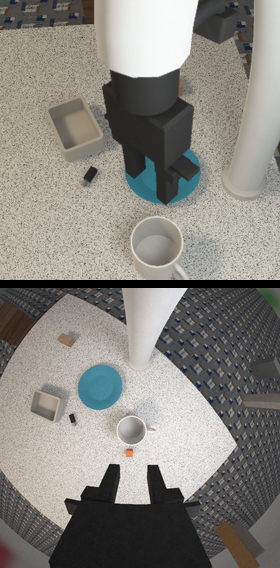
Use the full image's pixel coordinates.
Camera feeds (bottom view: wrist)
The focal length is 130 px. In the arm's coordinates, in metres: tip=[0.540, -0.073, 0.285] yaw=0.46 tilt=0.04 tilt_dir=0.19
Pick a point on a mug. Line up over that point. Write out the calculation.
Mug: at (132, 430)
Going straight down, the gripper lands at: (132, 430)
Error right in the picture ≈ 0.001 m
Error up in the picture ≈ 0.000 m
Picture right, in the arm's axes = (cos(yaw), sin(yaw)) = (cos(0.46), sin(0.46)) = (0.896, 0.444)
Picture up, in the arm's axes = (-sin(yaw), cos(yaw)) = (-0.444, 0.896)
Move = error right * picture right + error up * picture up = 0.001 * (0.896, 0.444) + 0.000 * (-0.444, 0.896) = (0.001, 0.000) m
New position = tip + move = (0.540, -0.073) + (0.001, 0.000) = (0.541, -0.073) m
Length of the move = sqrt(0.001^2 + 0.000^2) = 0.001 m
Already lined up (within 0.02 m)? 0.001 < 0.02, so yes
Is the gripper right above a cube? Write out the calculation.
Cube: at (129, 453)
Going straight down, the gripper lands at: (132, 430)
Error right in the picture ≈ -0.010 m
Error up in the picture ≈ -0.079 m
Picture right, in the arm's axes = (cos(yaw), sin(yaw)) = (cos(0.46), sin(0.46)) = (0.896, 0.444)
Picture up, in the arm's axes = (-sin(yaw), cos(yaw)) = (-0.444, 0.896)
Move = error right * picture right + error up * picture up = -0.010 * (0.896, 0.444) + (-0.079) * (-0.444, 0.896) = (0.026, -0.075) m
New position = tip + move = (0.540, -0.073) + (0.026, -0.075) = (0.566, -0.148) m
Length of the move = sqrt(0.026^2 + (-0.075)^2) = 0.079 m
Lined up (within 0.02 m)? 0.079 >= 0.02, so no
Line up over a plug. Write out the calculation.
Plug: at (72, 419)
Going straight down, the gripper lands at: (132, 430)
Error right in the picture ≈ -0.222 m
Error up in the picture ≈ 0.037 m
Picture right, in the arm's axes = (cos(yaw), sin(yaw)) = (cos(0.46), sin(0.46)) = (0.896, 0.444)
Picture up, in the arm's axes = (-sin(yaw), cos(yaw)) = (-0.444, 0.896)
Move = error right * picture right + error up * picture up = -0.222 * (0.896, 0.444) + 0.037 * (-0.444, 0.896) = (-0.215, -0.065) m
New position = tip + move = (0.540, -0.073) + (-0.215, -0.065) = (0.325, -0.138) m
Length of the move = sqrt((-0.215)^2 + (-0.065)^2) = 0.225 m
Already lined up (within 0.02 m)? 0.225 >= 0.02, so no
